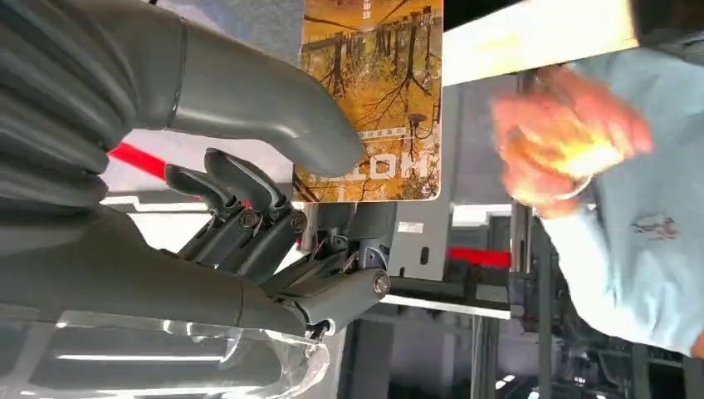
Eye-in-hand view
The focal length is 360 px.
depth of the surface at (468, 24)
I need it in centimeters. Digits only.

37.9

